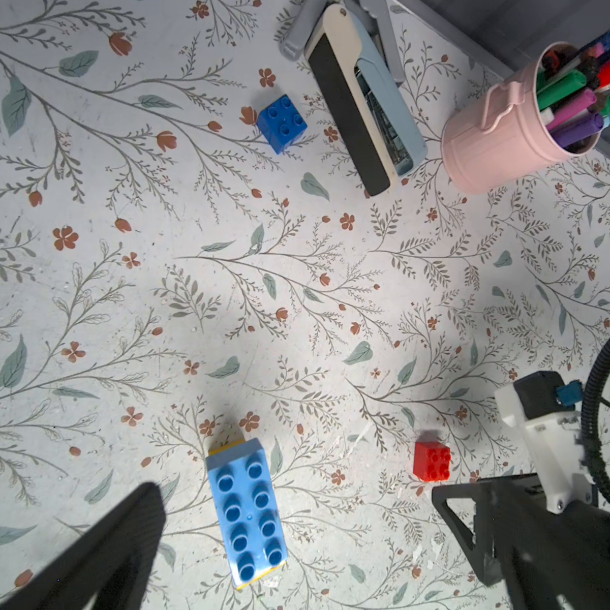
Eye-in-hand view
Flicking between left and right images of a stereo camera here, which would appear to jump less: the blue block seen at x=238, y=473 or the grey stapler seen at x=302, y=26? The grey stapler.
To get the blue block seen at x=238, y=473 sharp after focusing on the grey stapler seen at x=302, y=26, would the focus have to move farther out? No.
